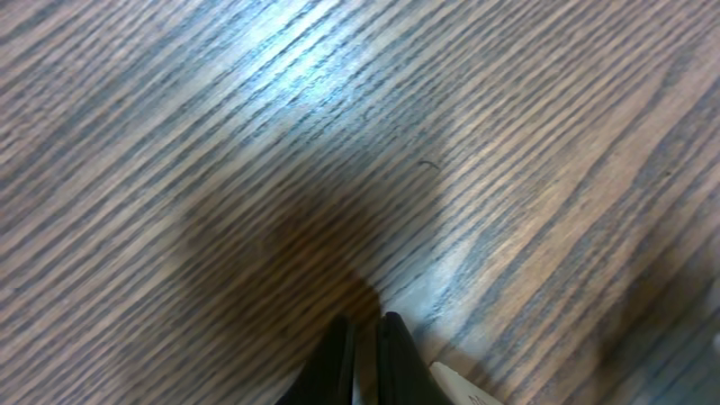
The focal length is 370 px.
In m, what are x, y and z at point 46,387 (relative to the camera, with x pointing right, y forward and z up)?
(-0.080, 0.092, -0.047)

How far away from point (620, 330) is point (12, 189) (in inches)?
6.66

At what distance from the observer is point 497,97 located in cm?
9.8

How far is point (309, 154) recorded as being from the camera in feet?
0.307

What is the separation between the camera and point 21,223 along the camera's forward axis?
0.087 meters

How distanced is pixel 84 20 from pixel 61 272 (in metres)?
0.061

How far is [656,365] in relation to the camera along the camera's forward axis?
0.113m

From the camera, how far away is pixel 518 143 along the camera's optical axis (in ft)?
0.327

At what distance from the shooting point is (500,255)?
103mm

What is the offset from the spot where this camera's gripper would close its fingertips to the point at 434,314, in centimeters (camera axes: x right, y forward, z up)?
(2.1, 0.7, 0.3)

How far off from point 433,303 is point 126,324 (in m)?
0.081

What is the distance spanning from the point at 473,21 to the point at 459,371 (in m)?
0.097

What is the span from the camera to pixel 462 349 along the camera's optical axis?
0.343 ft

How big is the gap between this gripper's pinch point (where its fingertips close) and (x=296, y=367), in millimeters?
21

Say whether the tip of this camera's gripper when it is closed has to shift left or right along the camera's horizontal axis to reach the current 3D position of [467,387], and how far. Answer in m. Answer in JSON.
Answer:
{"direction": "right", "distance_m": 0.031}

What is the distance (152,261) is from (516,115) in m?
0.103

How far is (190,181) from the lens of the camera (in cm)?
9.1

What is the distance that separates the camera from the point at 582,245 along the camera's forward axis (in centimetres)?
10.5

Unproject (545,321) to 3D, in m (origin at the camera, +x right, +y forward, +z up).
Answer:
(0.054, 0.107, -0.035)

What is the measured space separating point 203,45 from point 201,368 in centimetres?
8.3

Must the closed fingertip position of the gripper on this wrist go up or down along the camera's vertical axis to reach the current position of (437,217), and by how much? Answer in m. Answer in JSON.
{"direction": "up", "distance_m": 0.030}

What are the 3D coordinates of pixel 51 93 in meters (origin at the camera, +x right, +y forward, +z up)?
(-0.073, 0.085, 0.026)
